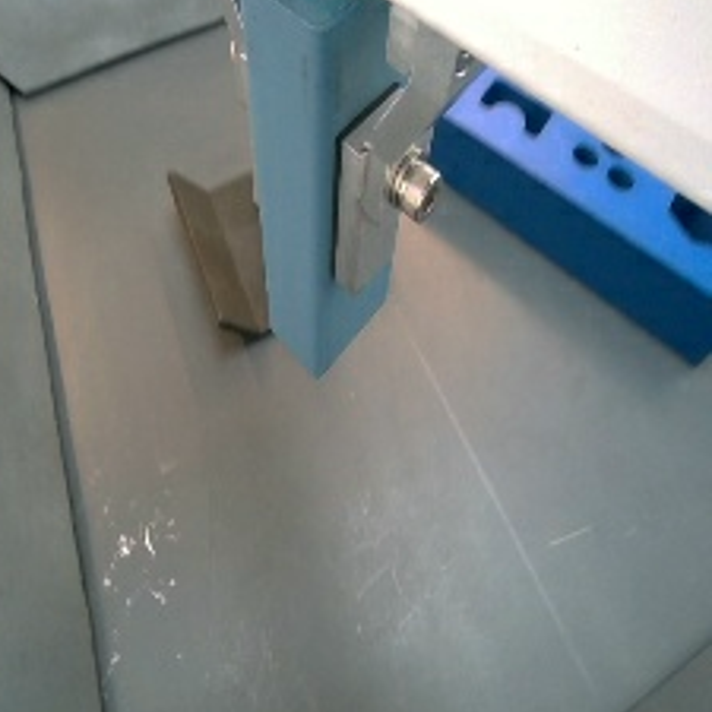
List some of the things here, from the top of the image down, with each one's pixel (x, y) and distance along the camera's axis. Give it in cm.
blue block with holes: [605, 219]; 34.2 cm
brown metal angle bracket: [223, 223]; 41.2 cm

